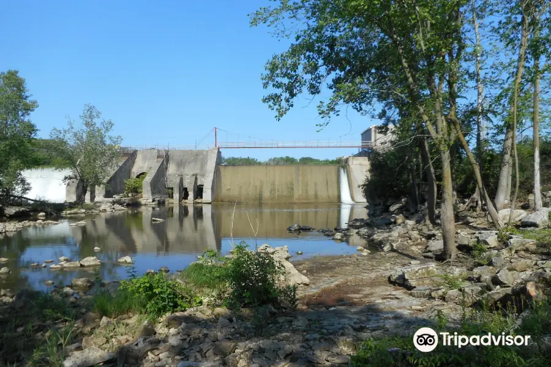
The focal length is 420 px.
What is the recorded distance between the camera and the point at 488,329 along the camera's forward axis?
3.82 meters

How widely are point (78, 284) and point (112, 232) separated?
400 inches

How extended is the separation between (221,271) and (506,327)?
14.6ft

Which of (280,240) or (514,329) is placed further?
(280,240)

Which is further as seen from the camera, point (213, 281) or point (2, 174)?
point (2, 174)

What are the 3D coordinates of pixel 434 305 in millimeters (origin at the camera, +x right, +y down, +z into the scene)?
(2302, 1763, 6051)

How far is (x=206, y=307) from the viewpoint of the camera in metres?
6.25

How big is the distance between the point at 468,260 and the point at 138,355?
7411 mm

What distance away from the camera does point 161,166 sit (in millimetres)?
36219

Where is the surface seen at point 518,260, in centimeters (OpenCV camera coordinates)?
(442, 141, 762)

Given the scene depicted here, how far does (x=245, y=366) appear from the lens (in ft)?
13.1

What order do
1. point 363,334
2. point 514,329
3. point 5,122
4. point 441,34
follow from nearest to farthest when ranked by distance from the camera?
point 514,329 → point 363,334 → point 441,34 → point 5,122

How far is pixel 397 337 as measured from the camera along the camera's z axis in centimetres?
401

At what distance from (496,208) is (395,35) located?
6.15 metres

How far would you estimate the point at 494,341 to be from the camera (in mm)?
3492

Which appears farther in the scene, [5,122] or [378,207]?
[378,207]

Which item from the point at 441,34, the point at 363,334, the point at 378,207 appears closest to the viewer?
the point at 363,334

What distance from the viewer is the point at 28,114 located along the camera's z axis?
23.4m

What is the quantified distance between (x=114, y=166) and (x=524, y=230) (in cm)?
3092

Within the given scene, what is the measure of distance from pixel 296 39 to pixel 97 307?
28.3 feet

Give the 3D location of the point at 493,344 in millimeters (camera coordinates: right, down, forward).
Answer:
(1825, 1348, 3516)

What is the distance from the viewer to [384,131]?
15922mm

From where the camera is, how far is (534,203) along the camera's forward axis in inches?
494
